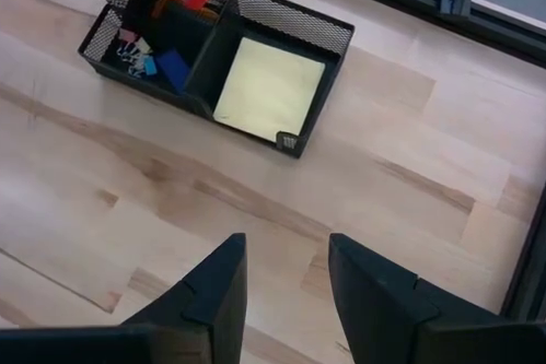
**sideways and vertical correction to aim the gripper at the organizer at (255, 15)?
[a] 2 cm to the left; 9 cm down
[b] 2 cm to the left; 9 cm up**
b

